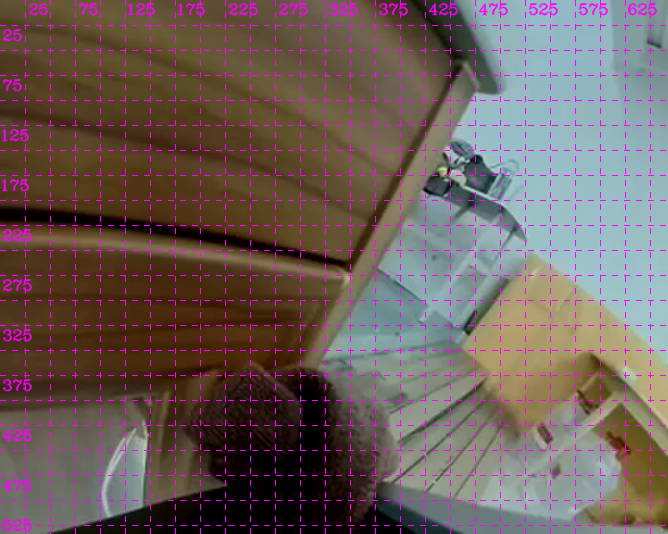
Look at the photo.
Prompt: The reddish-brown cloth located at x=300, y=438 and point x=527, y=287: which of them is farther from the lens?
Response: point x=527, y=287

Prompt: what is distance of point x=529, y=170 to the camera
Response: 192.7 cm

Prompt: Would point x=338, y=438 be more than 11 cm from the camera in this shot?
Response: nope

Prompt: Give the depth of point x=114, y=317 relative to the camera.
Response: 5.0 cm

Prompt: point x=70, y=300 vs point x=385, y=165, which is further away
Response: point x=385, y=165

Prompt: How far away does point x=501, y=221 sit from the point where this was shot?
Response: 159.8 cm

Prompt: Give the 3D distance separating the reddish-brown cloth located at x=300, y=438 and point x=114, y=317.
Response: 6.3 cm

